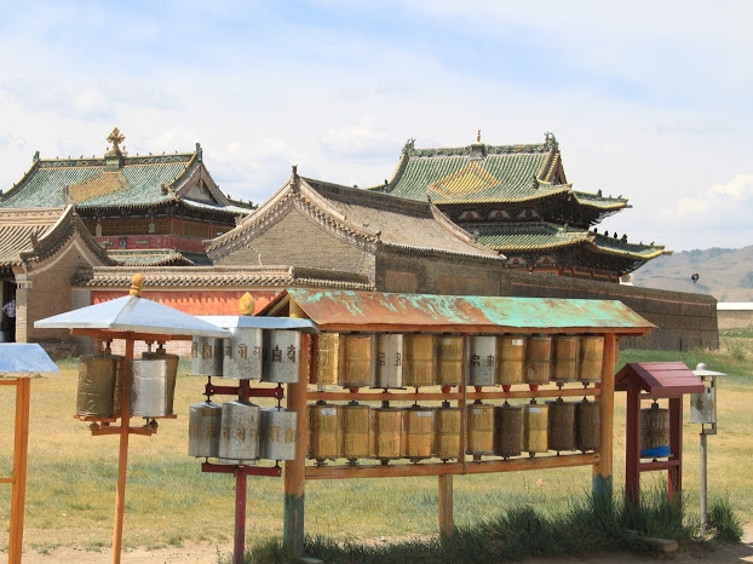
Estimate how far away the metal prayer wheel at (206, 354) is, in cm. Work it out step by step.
Edges: (206, 336), (206, 376)
Real size ≈ 31.6 cm
Apparent size = 376 - 336 = 40 px
Focal length ≈ 1230 px
Depth = focal length · real size / apparent size = 1230 · 31.6 / 40 = 971.7 cm
